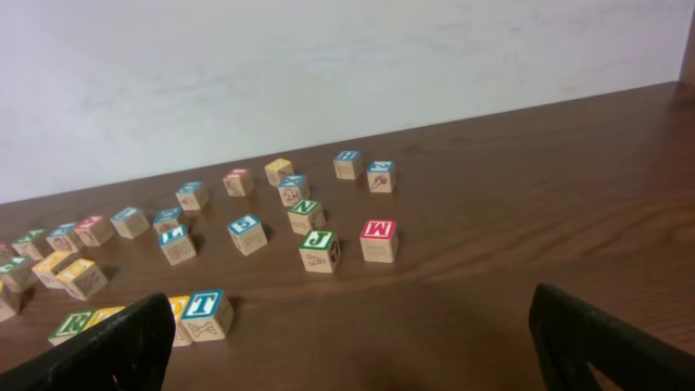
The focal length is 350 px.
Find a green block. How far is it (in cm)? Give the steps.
Location: (317, 240)
Edge pixels: (304, 240), (332, 240)
Span in pixels = 332 - 304 = 28 px
Actual span ≈ 2.8 cm
Depth = focal length × actual span / span in pixels = 350 × 2.8 / 28 = 35.0 cm
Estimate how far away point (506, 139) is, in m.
0.51
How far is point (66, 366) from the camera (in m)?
0.06
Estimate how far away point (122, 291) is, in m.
0.38
